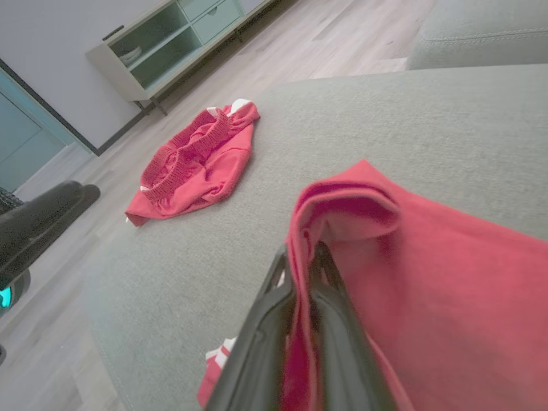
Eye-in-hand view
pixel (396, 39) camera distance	126 cm.
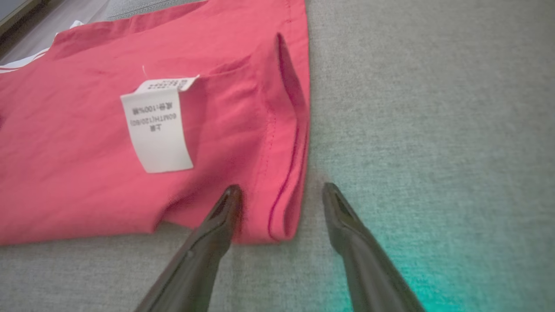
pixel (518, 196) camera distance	8 cm.
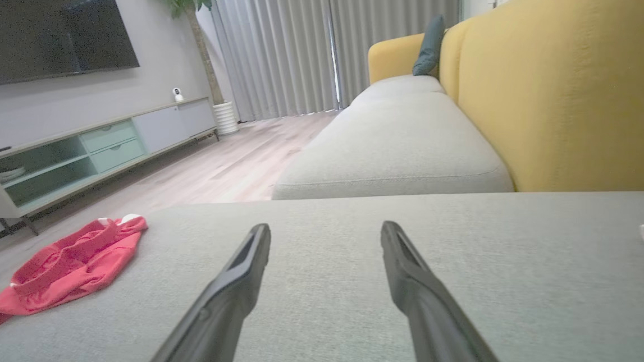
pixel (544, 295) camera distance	21 cm.
